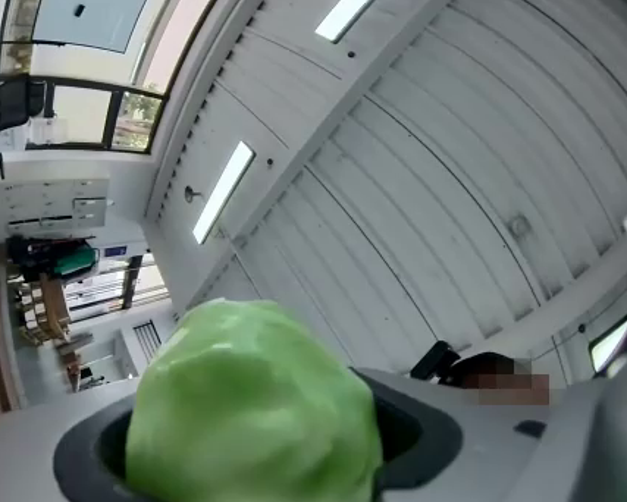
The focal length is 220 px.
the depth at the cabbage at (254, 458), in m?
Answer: Roughly 0.050 meters from the viewpoint.
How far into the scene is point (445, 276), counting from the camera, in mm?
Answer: Close to 1432 millimeters.
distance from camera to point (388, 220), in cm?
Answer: 158.1 centimeters from the camera.
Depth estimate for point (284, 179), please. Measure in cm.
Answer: The camera is 181.4 centimeters from point (284, 179).
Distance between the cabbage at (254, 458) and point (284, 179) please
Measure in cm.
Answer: I'd say 189.7 centimeters.
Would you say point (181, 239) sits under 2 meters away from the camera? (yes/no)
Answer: no
